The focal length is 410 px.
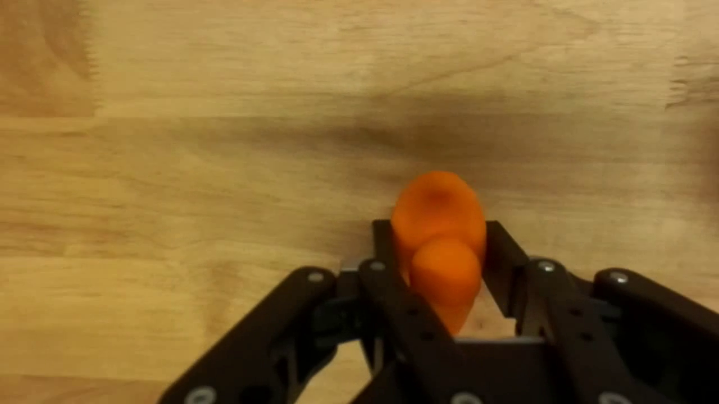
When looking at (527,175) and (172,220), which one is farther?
(172,220)

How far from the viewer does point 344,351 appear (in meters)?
0.227

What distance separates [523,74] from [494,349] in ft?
0.439

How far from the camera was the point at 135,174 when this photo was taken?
21.2 centimetres

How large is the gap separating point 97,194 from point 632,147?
0.864 ft

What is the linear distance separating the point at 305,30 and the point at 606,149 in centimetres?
14.7

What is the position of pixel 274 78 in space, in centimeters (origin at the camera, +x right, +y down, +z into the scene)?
(-4.0, -5.9, 19.3)

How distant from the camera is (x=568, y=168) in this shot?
0.625 ft

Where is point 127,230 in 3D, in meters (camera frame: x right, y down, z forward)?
(-0.124, 0.014, 0.220)

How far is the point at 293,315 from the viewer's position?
10.1 centimetres

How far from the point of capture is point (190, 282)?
224 mm

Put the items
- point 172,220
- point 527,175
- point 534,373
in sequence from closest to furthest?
point 534,373
point 527,175
point 172,220

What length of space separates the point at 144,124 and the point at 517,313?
0.619 feet

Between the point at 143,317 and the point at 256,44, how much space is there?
0.532 ft

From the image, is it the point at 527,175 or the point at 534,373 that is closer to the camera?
the point at 534,373

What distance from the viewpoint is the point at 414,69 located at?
0.186m

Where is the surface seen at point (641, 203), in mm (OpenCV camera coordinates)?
(130, 0, 191)

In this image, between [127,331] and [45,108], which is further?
[127,331]

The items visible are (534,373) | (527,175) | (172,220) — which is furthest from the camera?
(172,220)

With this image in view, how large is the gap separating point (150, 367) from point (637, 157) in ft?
0.915

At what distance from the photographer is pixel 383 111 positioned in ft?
0.629

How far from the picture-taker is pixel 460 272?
13.8 centimetres

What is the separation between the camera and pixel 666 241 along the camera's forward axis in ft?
0.640
